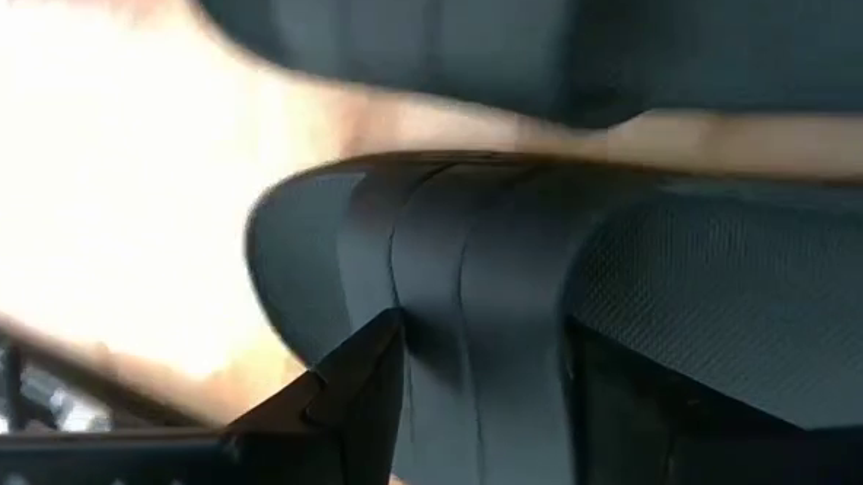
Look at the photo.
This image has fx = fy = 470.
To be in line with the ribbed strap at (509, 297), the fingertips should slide 7 millimeters to the right.
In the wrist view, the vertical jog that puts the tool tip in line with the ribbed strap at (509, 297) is 11 millimeters up.
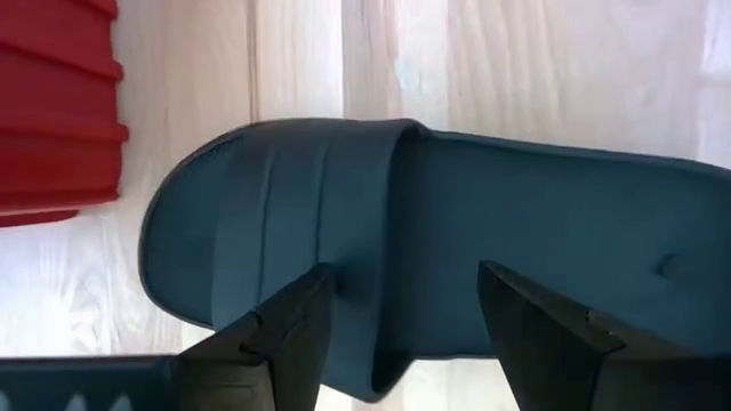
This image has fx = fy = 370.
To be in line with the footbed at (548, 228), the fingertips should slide 58 millimeters to the right.
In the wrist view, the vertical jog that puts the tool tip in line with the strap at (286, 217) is 11 millimeters up.
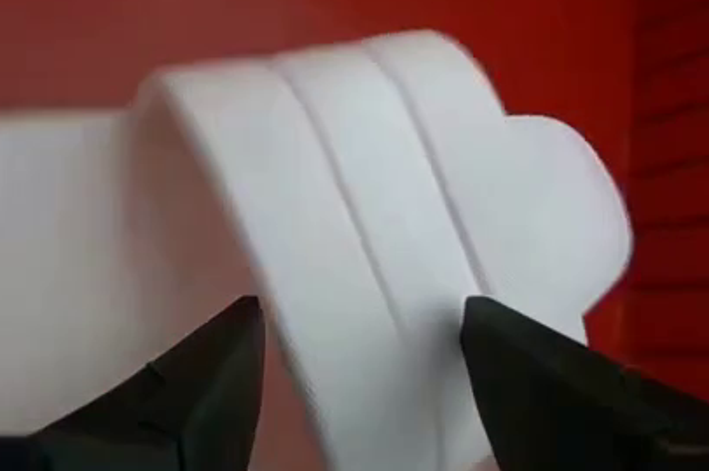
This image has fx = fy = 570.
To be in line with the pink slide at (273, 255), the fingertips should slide 17 millimeters to the left.
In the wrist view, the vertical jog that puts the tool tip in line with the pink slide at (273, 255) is 15 millimeters up.
